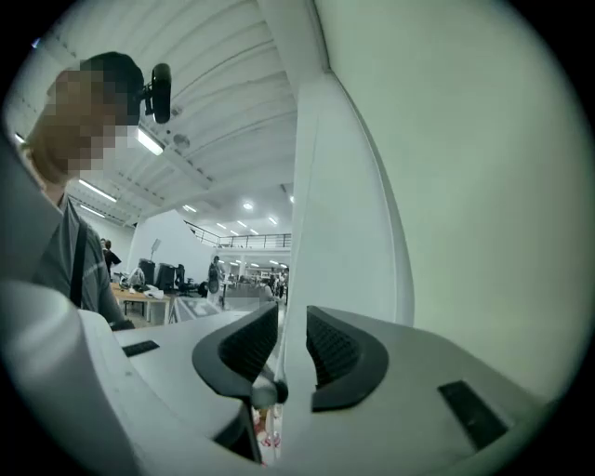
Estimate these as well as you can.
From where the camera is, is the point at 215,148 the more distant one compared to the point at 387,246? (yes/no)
yes
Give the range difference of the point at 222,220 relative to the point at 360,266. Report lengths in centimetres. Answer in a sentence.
The point at 222,220 is 372 centimetres farther back.
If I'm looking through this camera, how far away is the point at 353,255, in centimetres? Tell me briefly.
Looks like 25 centimetres.
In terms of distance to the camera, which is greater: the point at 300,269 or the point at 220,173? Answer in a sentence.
The point at 220,173 lies farther out.
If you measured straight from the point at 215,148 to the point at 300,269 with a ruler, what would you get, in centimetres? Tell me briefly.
Straight line: 190 centimetres.
